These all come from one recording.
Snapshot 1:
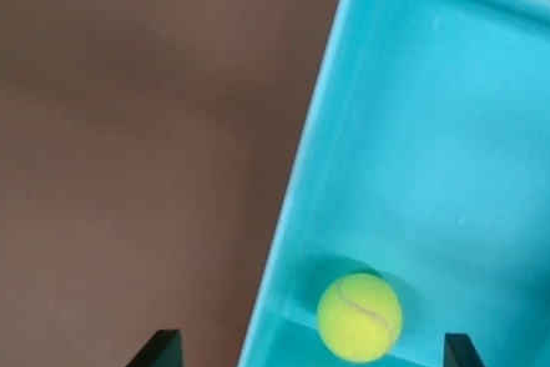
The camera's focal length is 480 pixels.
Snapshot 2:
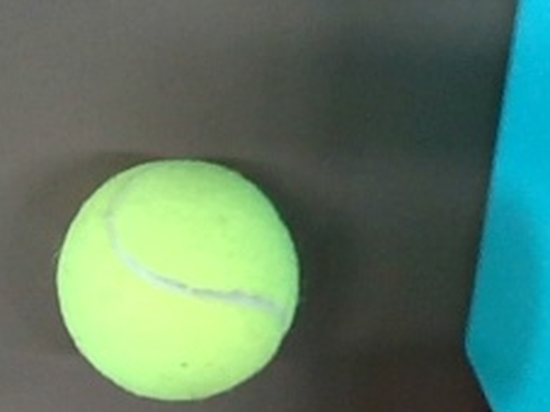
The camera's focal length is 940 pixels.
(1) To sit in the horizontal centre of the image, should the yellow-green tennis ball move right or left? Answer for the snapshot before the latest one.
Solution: Left
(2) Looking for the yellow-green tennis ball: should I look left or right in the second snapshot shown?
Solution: Left
